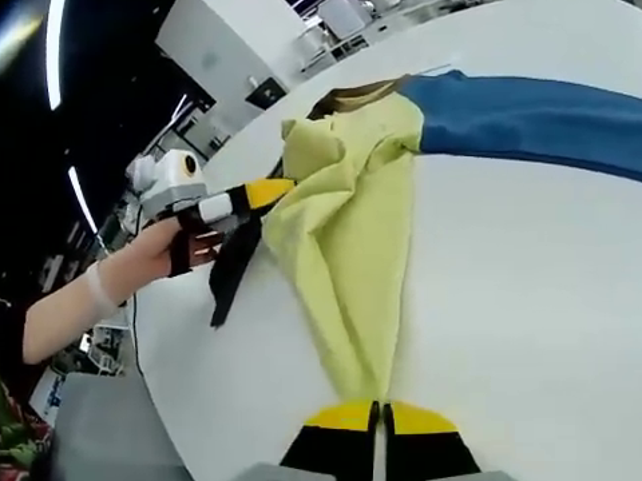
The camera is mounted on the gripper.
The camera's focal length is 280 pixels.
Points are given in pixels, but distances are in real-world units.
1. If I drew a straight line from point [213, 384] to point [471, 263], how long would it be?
23.1 cm
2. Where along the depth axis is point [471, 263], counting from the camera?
12.6 cm
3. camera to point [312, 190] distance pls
24.0 cm
